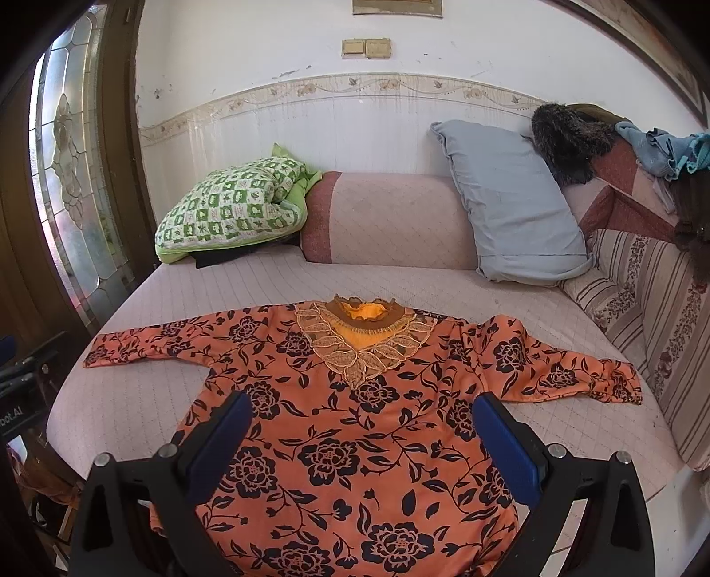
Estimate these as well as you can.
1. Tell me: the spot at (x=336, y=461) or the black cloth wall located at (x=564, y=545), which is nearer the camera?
no black cloth wall in view
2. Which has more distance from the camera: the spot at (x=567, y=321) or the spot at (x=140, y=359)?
the spot at (x=567, y=321)
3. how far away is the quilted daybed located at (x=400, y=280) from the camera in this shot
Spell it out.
six hundred sixty-five millimetres
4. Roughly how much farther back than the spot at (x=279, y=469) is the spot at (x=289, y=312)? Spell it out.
two hundred sixty-four millimetres
